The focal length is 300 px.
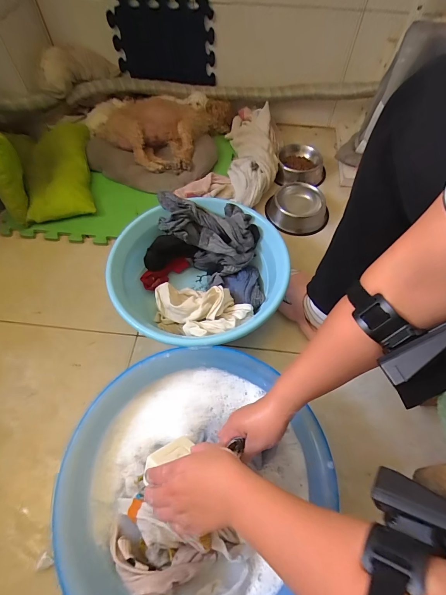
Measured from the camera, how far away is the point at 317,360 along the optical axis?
1.108ft

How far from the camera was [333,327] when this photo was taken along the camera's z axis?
0.330 meters

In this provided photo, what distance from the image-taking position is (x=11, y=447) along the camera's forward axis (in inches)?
20.45

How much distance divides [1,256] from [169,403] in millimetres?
611

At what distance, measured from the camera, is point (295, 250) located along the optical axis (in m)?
0.772

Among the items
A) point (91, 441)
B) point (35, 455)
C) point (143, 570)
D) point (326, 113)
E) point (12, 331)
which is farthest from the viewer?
point (326, 113)

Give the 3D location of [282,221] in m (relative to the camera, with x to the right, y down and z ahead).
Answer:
(0.161, -0.207, 0.807)

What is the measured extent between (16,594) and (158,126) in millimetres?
1045

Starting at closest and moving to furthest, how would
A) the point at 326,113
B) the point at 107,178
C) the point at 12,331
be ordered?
the point at 12,331 → the point at 107,178 → the point at 326,113

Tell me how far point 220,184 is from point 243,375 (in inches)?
22.08

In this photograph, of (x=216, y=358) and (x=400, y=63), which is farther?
(x=400, y=63)

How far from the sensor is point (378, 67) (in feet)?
2.862

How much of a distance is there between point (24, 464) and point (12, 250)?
51.7 cm

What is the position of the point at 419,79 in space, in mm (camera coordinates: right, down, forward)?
(229, -254, 345)

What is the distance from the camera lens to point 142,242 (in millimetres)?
652

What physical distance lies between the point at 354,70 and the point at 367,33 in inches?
3.32

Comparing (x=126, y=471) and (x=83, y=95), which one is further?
(x=83, y=95)

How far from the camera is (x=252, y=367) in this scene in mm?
482

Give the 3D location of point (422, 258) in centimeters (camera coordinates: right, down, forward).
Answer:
(18.1, -3.6, 26.8)

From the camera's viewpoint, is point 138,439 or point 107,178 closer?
point 138,439

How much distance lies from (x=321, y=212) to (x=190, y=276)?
0.382m

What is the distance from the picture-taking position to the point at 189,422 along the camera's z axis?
468 millimetres

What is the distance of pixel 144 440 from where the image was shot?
1.492 ft
